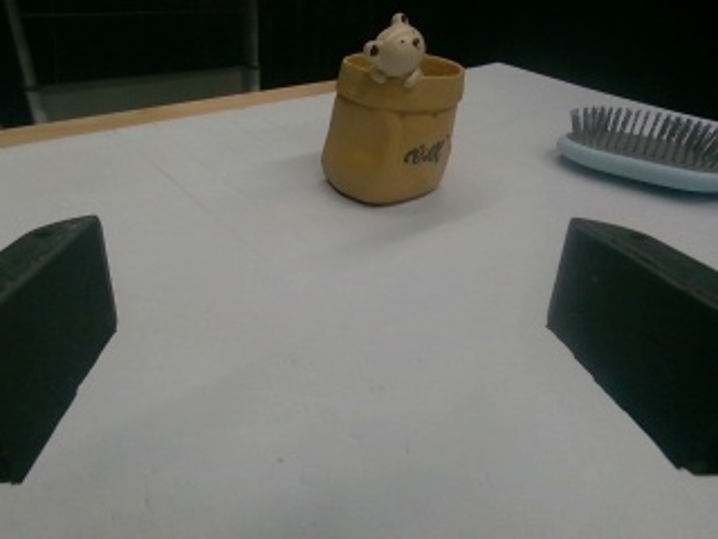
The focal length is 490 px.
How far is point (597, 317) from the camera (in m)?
0.09
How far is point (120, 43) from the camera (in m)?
1.56
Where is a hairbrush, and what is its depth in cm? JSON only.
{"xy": [656, 153], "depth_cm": 35.4}
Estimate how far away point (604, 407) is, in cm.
18.5
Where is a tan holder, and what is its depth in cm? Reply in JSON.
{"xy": [389, 133], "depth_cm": 28.1}
